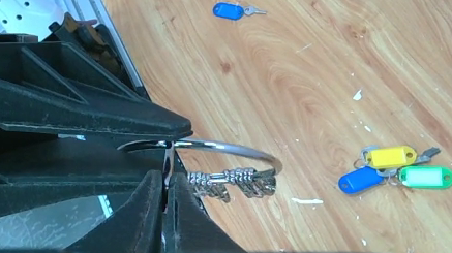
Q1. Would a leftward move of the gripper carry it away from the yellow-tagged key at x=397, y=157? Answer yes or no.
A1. Yes

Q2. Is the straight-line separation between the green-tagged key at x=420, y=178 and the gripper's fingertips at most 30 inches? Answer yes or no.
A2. Yes

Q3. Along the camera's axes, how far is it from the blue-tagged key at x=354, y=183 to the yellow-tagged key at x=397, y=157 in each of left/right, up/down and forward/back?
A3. 1.7 inches right, 1.1 inches up, 0.3 inches back

